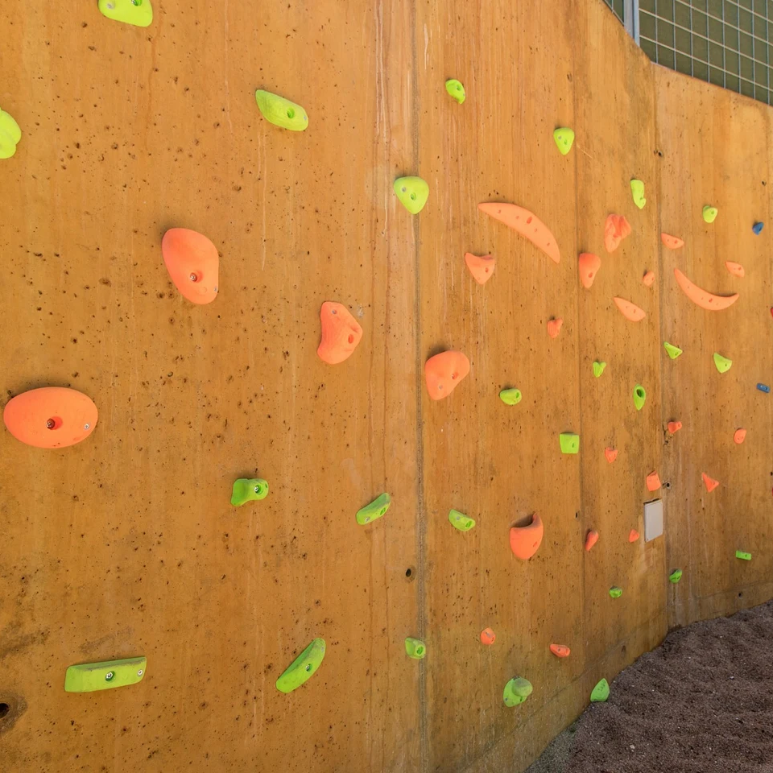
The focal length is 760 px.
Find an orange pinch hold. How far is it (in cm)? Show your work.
Pixel: (51, 416)
Endpoints: (5, 418), (97, 416)
Apparent span = √((97 - 5)² + (418 - 416)²) = 92 px
Actual span ≈ 16.9 cm
Depth = focal length · actual span / apparent span = 760 · 16.9 / 92 = 139.6 cm
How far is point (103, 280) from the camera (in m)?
1.468
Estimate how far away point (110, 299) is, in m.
1.477
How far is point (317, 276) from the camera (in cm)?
180.7
